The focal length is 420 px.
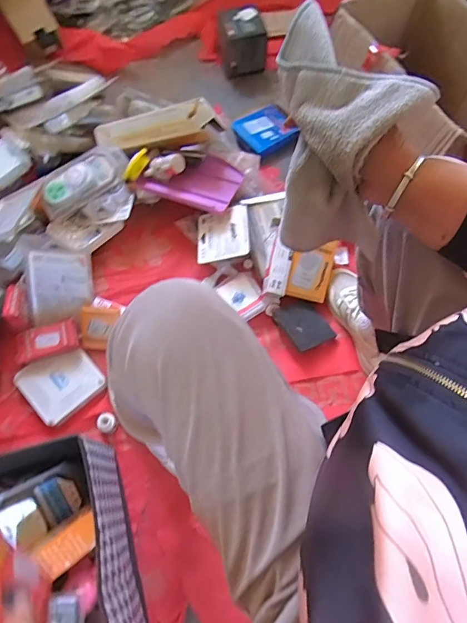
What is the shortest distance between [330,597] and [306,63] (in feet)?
1.298

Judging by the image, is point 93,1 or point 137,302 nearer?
point 137,302

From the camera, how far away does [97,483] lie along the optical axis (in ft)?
1.933

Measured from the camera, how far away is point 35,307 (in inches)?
32.08

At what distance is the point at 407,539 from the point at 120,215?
822 mm

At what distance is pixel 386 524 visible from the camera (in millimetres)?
189

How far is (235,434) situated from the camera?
33.7 centimetres

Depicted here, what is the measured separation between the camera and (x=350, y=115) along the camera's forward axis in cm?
35.0

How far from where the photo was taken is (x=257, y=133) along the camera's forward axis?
3.404 feet

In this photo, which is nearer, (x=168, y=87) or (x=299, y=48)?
(x=299, y=48)

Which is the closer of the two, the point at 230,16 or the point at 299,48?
the point at 299,48

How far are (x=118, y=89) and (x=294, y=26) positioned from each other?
0.850 metres

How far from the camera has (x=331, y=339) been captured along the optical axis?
0.853 m

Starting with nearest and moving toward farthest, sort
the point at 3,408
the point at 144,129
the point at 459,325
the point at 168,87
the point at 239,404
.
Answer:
1. the point at 459,325
2. the point at 239,404
3. the point at 3,408
4. the point at 144,129
5. the point at 168,87

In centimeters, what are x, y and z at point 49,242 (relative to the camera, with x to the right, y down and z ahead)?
(-35.2, -13.2, 79.9)

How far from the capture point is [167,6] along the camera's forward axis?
4.364ft

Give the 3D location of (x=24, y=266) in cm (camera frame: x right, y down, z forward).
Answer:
(-39.4, -8.4, 79.0)

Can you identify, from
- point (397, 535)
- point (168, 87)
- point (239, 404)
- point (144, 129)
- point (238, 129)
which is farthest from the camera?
point (168, 87)

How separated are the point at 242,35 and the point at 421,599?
125.8 centimetres

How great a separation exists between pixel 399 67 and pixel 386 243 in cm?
45.3

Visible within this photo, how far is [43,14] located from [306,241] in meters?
1.170

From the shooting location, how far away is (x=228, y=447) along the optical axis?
0.334 metres

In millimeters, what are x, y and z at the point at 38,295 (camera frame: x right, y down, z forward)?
(-376, -31, 806)
